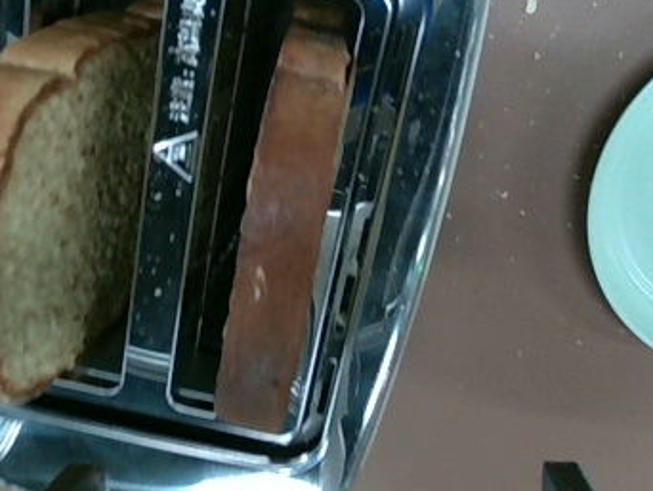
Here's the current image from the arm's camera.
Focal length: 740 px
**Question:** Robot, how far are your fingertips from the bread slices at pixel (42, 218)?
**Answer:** 0.10 metres

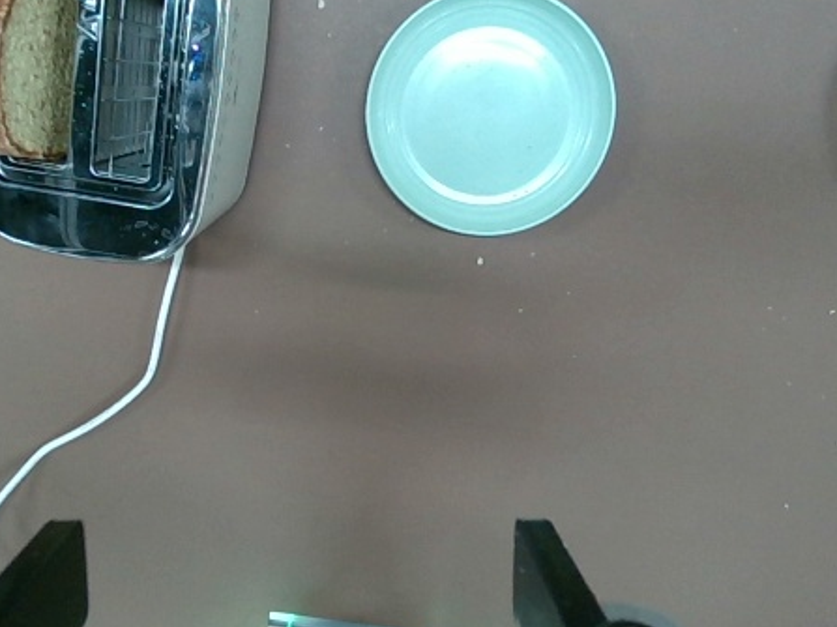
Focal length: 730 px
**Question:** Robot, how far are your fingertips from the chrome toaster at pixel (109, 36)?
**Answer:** 0.36 metres

